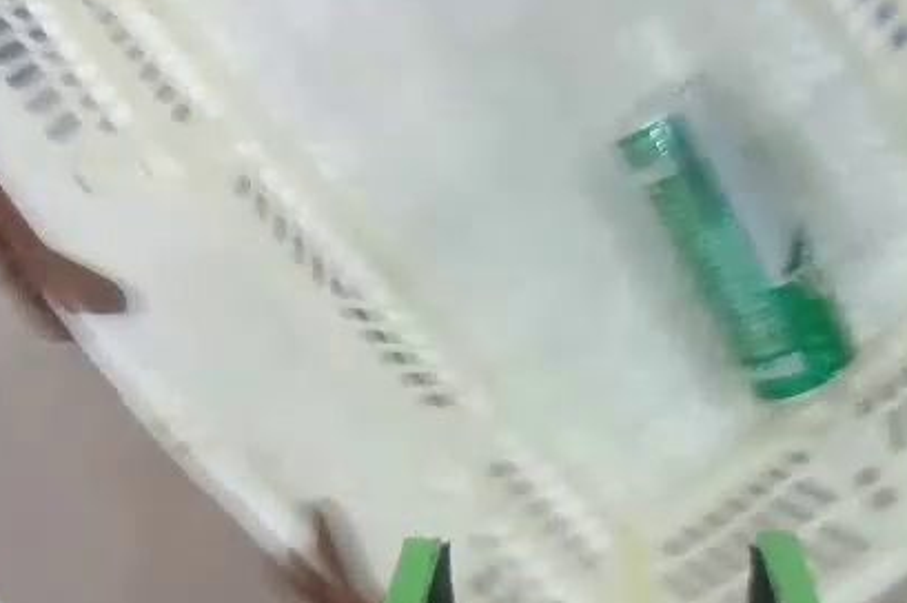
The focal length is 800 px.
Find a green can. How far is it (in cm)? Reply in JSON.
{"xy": [737, 236], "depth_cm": 30.0}
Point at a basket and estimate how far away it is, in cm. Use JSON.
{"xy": [289, 67], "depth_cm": 33.4}
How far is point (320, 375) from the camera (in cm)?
24.8
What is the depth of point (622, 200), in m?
0.349
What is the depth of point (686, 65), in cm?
33.0
